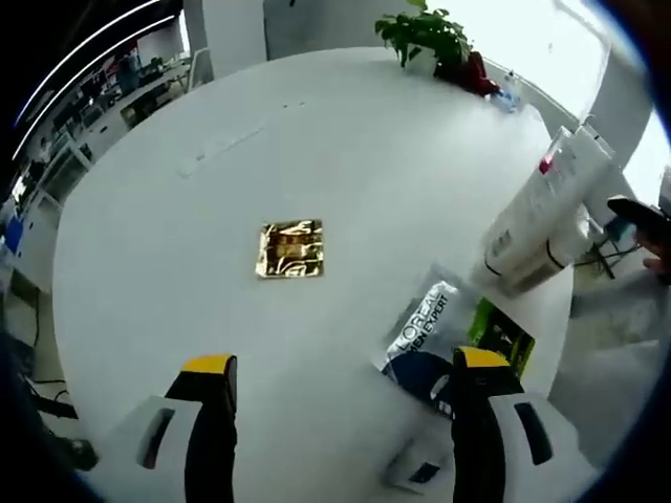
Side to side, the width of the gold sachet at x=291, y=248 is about 6.5cm.
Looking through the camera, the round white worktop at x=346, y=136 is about 31.6cm away.
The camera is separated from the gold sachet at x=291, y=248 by 21.4cm.
